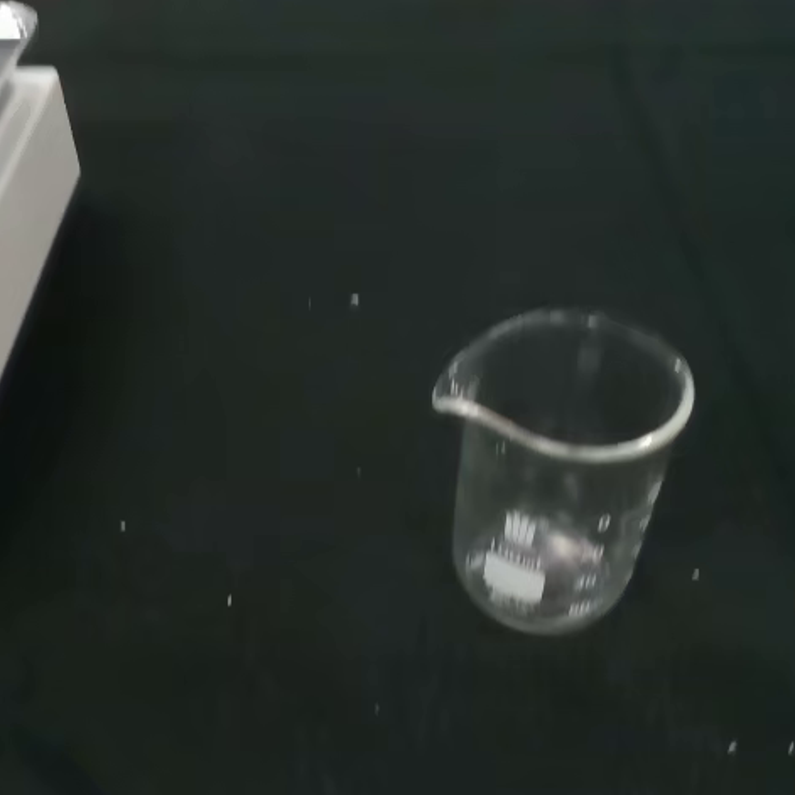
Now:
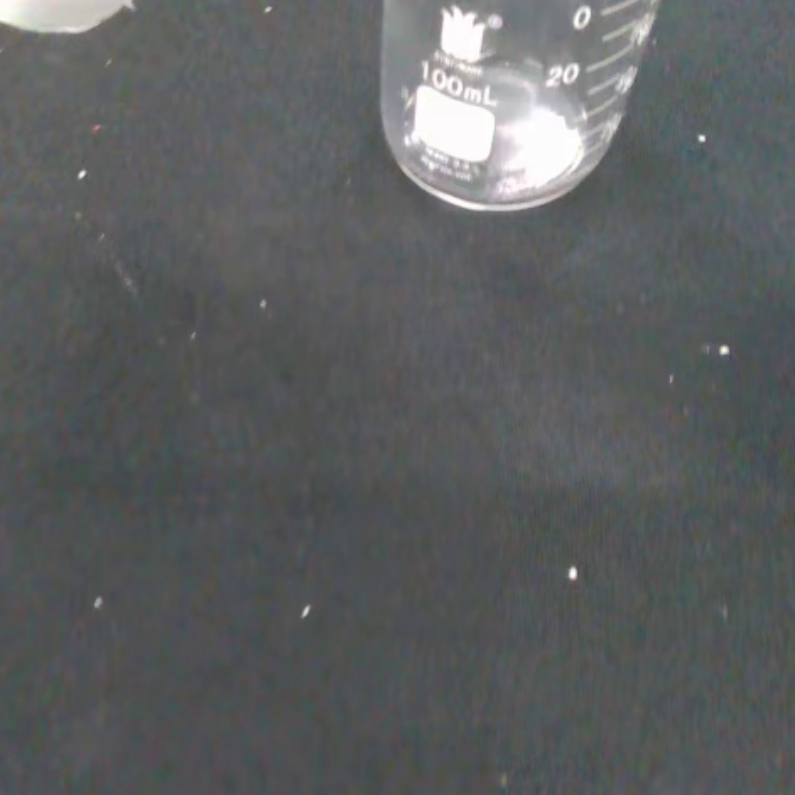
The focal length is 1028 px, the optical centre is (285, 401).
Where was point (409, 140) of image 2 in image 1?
[478, 581]
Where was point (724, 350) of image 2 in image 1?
[732, 746]
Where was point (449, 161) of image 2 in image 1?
[511, 600]
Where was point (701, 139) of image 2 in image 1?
[694, 579]
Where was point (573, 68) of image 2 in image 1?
[599, 544]
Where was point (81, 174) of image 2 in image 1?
[229, 601]
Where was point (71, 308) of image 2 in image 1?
[230, 712]
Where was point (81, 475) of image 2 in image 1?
out of view
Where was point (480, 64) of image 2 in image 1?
[533, 545]
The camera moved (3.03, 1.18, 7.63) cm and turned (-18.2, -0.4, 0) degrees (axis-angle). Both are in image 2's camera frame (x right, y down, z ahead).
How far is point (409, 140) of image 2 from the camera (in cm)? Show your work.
In image 1: (478, 581)
Lens distortion: small
Corrected for the turn = (478, 581) rotated by (18.2, 0.4, 0) degrees = (485, 252)
Disparity in y = 252 - 140 = 112 px
Pixels from centre = 252 - 401 = -149 px
Depth = (focal length * move down - pixels from centre * move ahead) / disparity = (1028 * 1.18 - (-149) * 7.63) / 112 = (1213.04 - (-1136.87)) / 112 = 2349.91 / 112 = 21.0 cm
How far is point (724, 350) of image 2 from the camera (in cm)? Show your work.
In image 1: (732, 746)
Lens distortion: small
Corrected for the turn = (732, 746) rotated by (18.2, 0.4, 0) degrees = (717, 408)
Disparity in y = 408 - 350 = 58 px
Pixels from centre = 408 - 401 = 7 px
Depth = (focal length * move down - pixels from centre * move ahead) / disparity = (1028 * 1.18 - 7 * 7.63) / 58 = (1213.04 - 53.41) / 58 = 1159.63 / 58 = 20.0 cm
